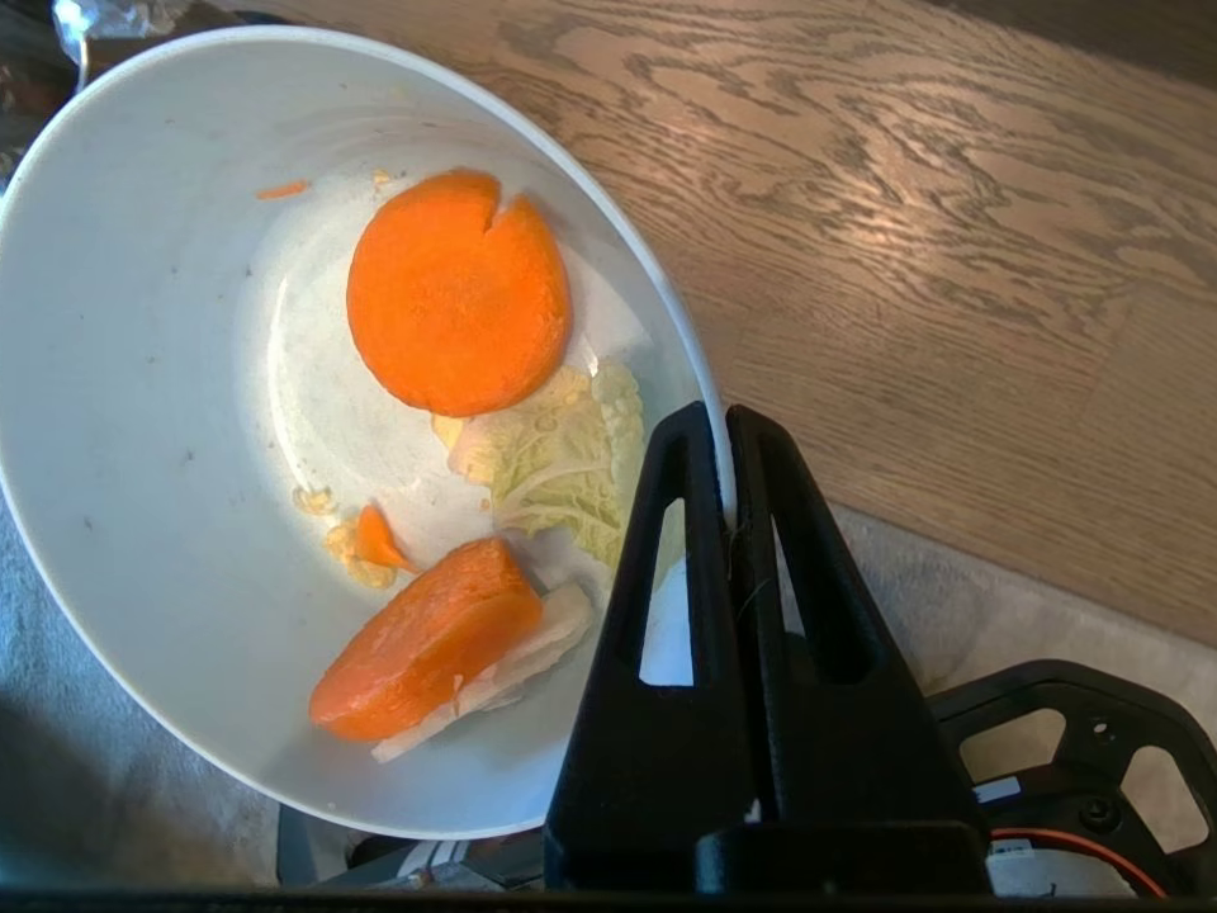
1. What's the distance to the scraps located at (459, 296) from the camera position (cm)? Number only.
14.2
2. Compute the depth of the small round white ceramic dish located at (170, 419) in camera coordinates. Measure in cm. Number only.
15.0
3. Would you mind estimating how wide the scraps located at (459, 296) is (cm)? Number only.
4.1
